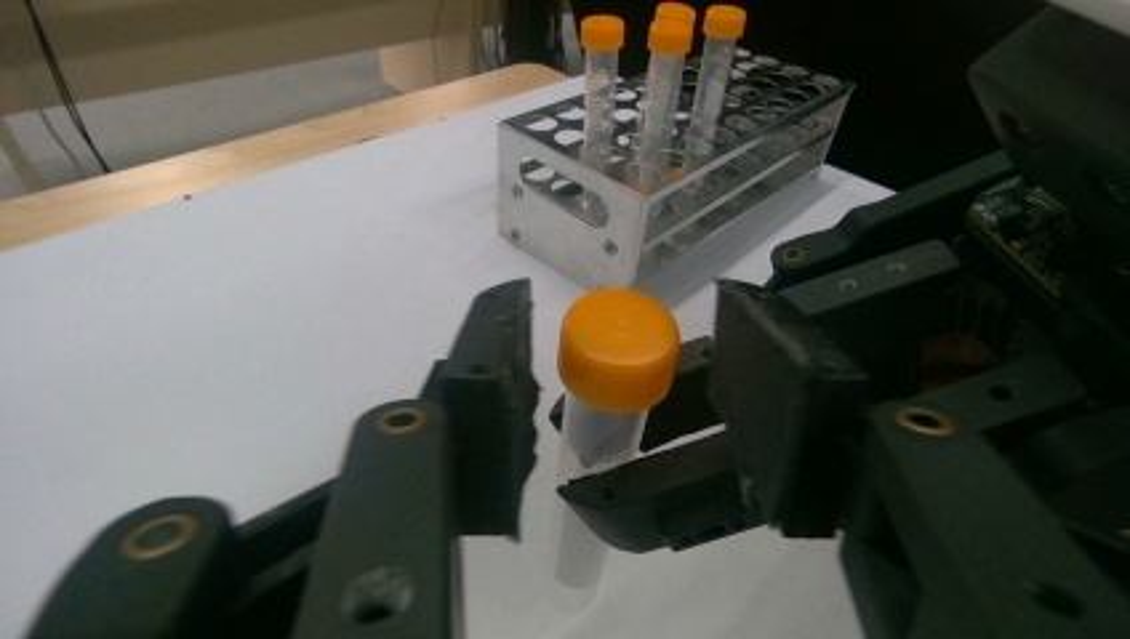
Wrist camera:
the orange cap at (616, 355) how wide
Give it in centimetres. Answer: 1.8 cm
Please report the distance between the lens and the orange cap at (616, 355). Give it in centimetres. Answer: 8.9 cm
